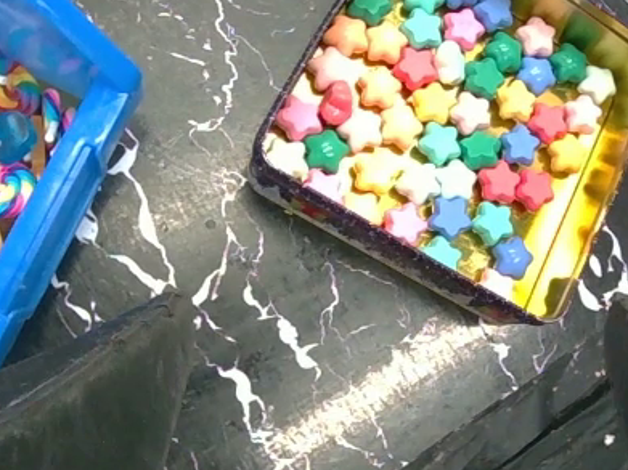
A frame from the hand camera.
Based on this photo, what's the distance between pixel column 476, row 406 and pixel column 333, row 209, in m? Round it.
The distance is about 0.14 m.
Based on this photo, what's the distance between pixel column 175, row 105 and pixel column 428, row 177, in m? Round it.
The distance is about 0.13 m.
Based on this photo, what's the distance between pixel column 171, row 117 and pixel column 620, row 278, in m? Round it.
The distance is about 0.27 m.
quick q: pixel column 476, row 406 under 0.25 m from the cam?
No
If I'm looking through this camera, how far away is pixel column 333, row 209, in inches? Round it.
Close to 13 in.
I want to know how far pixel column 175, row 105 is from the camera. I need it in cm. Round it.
The depth is 36 cm.
